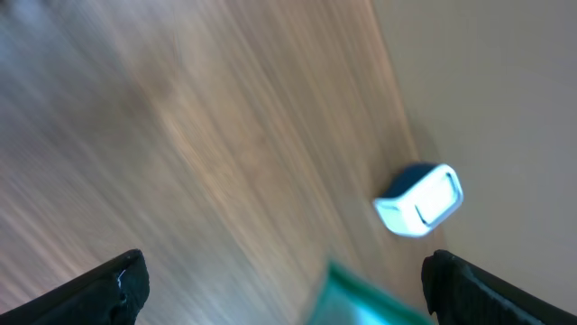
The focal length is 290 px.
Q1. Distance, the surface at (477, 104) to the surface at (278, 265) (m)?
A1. 0.386 m.

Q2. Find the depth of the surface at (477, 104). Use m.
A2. 0.447 m.

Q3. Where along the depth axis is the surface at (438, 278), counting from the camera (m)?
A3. 0.090 m.

